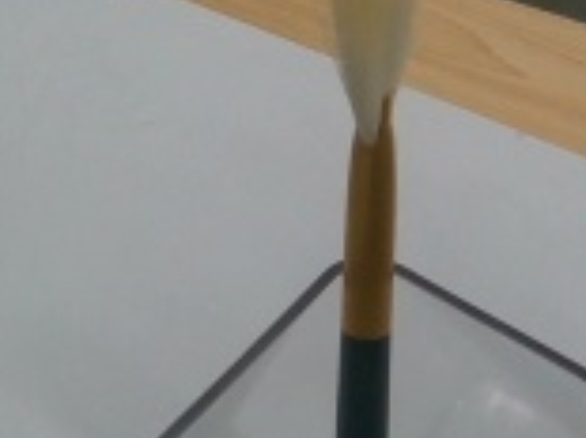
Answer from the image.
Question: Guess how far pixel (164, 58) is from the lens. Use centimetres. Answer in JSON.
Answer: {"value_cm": 33.4}

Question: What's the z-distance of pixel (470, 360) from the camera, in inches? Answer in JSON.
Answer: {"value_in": 5.0}

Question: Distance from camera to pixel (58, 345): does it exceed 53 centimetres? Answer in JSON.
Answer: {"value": false}

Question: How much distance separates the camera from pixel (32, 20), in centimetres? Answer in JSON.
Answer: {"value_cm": 36.0}

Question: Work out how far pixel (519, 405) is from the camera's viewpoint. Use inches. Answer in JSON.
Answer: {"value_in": 4.9}

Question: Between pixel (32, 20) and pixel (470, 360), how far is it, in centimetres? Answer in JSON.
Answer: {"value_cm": 29.4}

